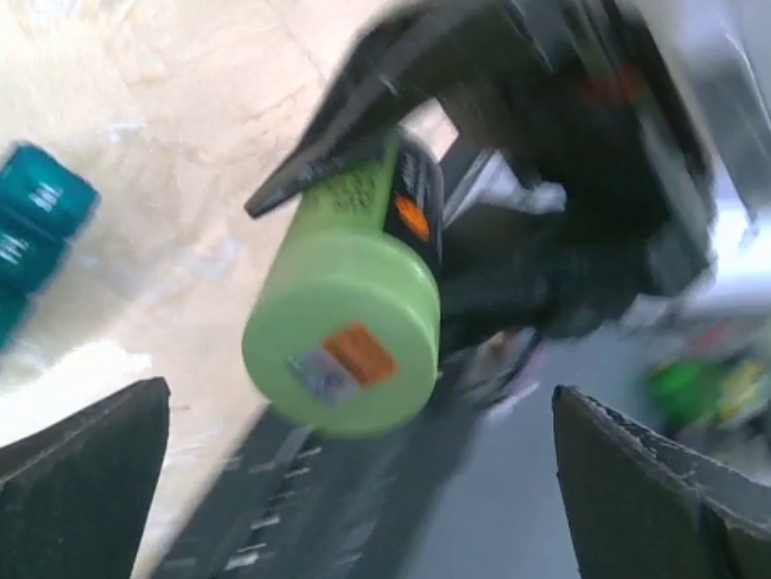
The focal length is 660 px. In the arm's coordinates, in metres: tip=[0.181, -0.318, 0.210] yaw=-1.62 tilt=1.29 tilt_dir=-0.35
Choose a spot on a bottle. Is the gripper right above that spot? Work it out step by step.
Bottle: pixel (339, 345)
Spot straight below the gripper: (278, 408)
Error right in the picture ≈ 0.002 m
Error up in the picture ≈ 0.013 m
Picture right, in the arm's axes = (cos(yaw), sin(yaw)) = (cos(-1.62), sin(-1.62)) = (-0.049, -0.999)
Picture up, in the arm's axes = (-sin(yaw), cos(yaw)) = (0.999, -0.049)
Move = error right × picture right + error up × picture up = 0.002 × (-0.049, -0.999) + 0.013 × (0.999, -0.049) = (0.013, -0.003) m
Target = tip + move = (0.181, -0.318) + (0.013, -0.003) = (0.194, -0.321) m
Length of the move = √(0.013² + (-0.003)²) = 0.013 m
Lined up (within 0.02 m)? 0.013 < 0.02, so yes
